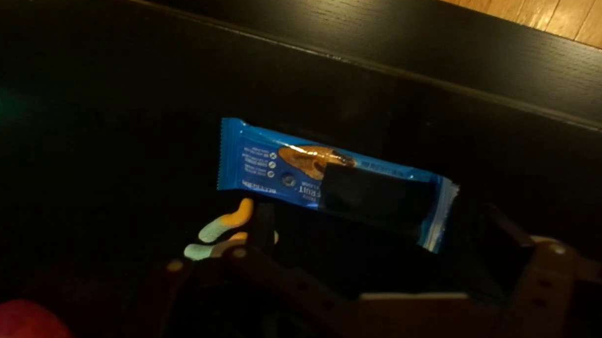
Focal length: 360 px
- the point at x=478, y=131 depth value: 19.6 cm
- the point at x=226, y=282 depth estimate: 11.2 cm
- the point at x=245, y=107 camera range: 22.6 cm
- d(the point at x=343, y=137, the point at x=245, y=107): 6.4 cm
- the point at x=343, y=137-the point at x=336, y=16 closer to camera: the point at x=343, y=137
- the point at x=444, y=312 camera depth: 9.0 cm
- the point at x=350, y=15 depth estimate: 46.9 cm
